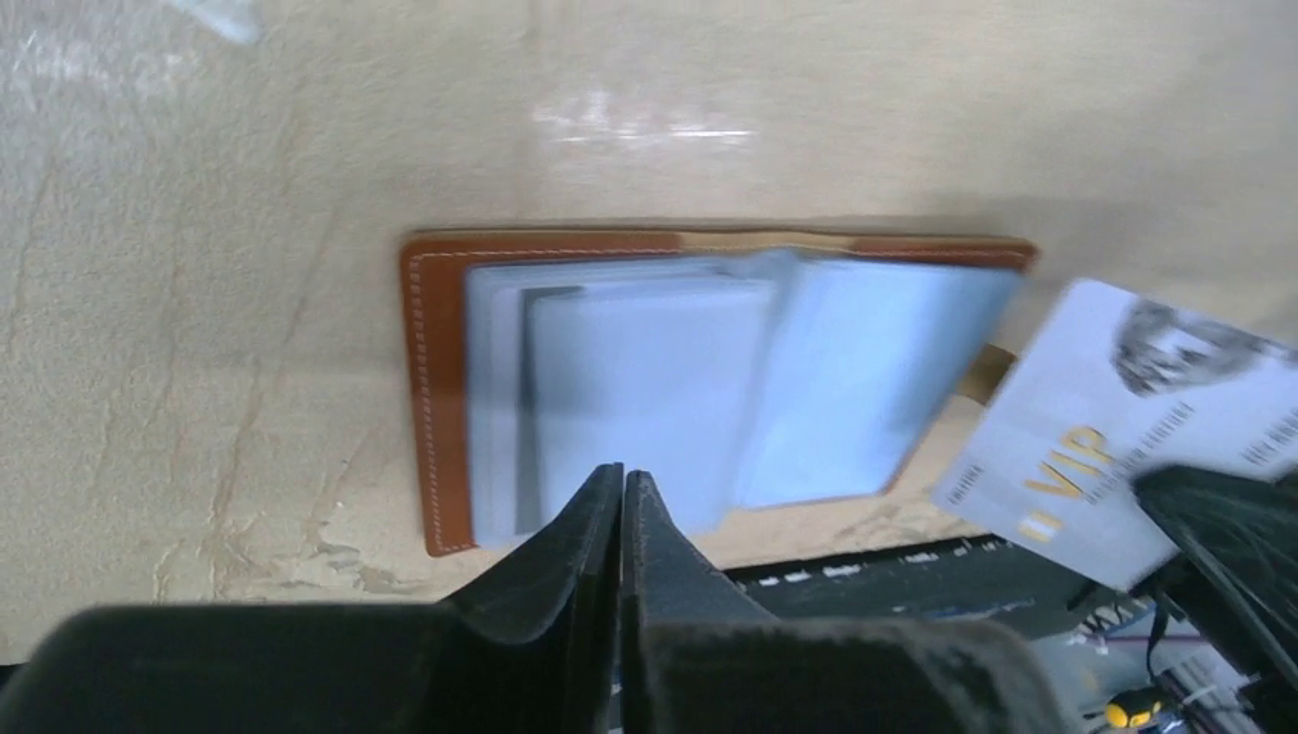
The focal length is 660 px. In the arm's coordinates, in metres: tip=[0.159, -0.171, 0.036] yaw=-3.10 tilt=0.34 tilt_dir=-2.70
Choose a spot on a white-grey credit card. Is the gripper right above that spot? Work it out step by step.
White-grey credit card: pixel (1118, 421)
Spot straight below the gripper: (600, 418)
Gap right in the image ~ 0.108 m
Gap up in the image ~ 0.013 m
Image right, in the arm's axes = (cos(yaw), sin(yaw)) = (cos(-3.10), sin(-3.10)) = (-0.999, -0.042)
Image up, in the arm's axes = (-sin(yaw), cos(yaw)) = (0.042, -0.999)
Move = gap right * image right + gap up * image up = 0.108 * (-0.999, -0.042) + 0.013 * (0.042, -0.999) = (-0.107, -0.018) m
Target = tip + move = (0.159, -0.171) + (-0.107, -0.018) = (0.052, -0.189) m
Distance to move = sqrt((-0.107)**2 + (-0.018)**2) = 0.109 m
Lined up (within 0.02 m)? 0.109 >= 0.02, so no
